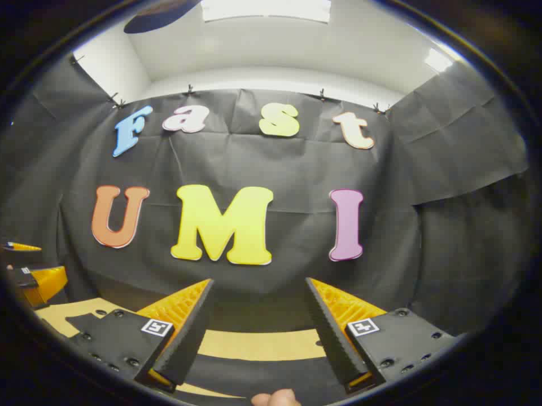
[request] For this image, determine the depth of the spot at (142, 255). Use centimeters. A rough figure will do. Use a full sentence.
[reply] Along the camera's viewing axis, the spot at (142, 255) is 53cm out.
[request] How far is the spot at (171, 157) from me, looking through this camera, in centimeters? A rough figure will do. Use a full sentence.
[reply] The spot at (171, 157) sits 68cm from the camera.
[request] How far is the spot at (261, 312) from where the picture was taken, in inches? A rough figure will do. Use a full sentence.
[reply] The spot at (261, 312) is at a depth of 22in.
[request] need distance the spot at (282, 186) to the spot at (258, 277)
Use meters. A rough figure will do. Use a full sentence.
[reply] The distance from the spot at (282, 186) to the spot at (258, 277) is 0.39m.
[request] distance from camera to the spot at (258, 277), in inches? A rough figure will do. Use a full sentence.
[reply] The distance from the camera to the spot at (258, 277) is 22in.
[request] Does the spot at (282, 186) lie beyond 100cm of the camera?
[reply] no
